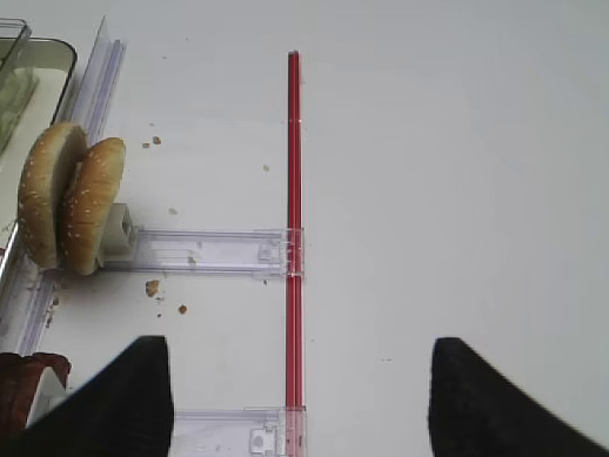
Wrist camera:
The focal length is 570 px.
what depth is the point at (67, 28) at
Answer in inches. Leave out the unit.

21.4

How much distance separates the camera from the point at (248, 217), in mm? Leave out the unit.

417

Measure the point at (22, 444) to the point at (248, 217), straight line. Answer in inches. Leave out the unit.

13.4

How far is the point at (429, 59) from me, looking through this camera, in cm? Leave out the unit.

55.0

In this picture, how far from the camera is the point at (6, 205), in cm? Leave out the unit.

41.1

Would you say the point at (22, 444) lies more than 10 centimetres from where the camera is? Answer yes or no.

no

